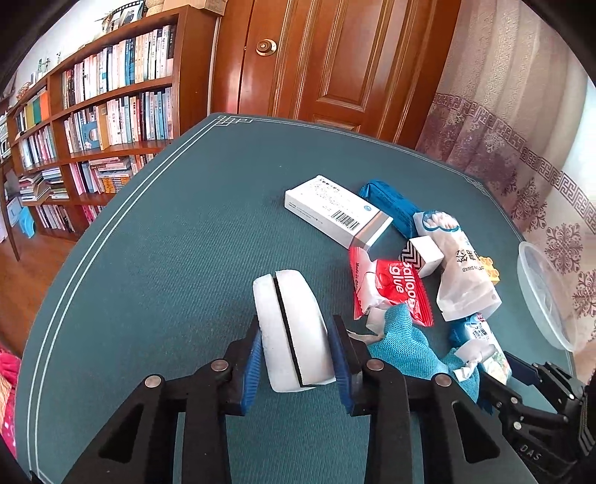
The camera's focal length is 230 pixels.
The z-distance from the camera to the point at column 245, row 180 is 26.6cm.
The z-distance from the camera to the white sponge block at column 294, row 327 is 10.5cm.
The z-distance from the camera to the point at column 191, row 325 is 14.4cm.
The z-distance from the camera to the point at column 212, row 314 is 15.3cm.
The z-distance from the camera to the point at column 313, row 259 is 20.3cm.
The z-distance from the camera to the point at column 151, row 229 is 19.2cm.
